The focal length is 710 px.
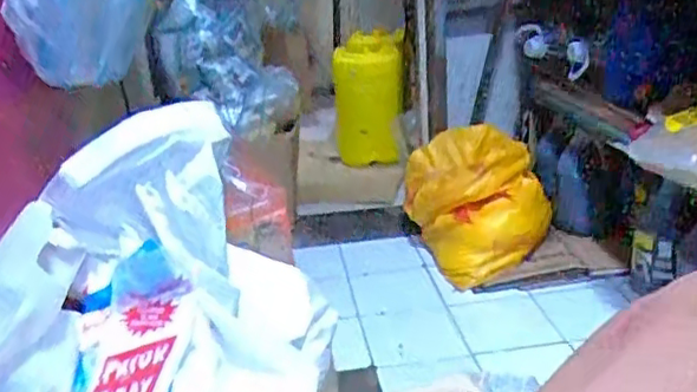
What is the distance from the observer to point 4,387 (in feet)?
2.040

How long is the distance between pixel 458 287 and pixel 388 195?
101.4cm

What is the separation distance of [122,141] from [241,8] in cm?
103.0

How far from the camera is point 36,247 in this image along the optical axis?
26.99 inches

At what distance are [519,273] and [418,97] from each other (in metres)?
0.603

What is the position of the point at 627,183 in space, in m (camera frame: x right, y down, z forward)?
(0.592, -0.026, 1.499)

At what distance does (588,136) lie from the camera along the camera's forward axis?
151.3cm

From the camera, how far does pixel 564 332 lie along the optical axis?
61.52 inches

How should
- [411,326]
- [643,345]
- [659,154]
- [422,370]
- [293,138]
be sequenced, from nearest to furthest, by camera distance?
[643,345]
[659,154]
[422,370]
[411,326]
[293,138]

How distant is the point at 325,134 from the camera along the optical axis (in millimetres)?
2453

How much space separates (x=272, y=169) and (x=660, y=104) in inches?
38.57

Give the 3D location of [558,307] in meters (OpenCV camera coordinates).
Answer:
(0.486, 0.258, 1.639)

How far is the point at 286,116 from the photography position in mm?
1903

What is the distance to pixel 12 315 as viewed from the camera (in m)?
0.635

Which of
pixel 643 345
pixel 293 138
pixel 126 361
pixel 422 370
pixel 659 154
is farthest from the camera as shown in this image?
pixel 293 138

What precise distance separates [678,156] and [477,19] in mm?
511

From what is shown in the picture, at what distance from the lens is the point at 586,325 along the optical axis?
1585 mm

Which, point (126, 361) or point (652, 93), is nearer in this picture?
point (126, 361)

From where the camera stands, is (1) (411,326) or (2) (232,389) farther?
(1) (411,326)

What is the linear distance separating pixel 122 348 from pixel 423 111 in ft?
4.913

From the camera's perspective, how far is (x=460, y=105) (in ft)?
6.441

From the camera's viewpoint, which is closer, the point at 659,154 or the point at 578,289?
the point at 659,154

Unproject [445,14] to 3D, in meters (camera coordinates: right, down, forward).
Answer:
(0.221, -0.411, 1.606)
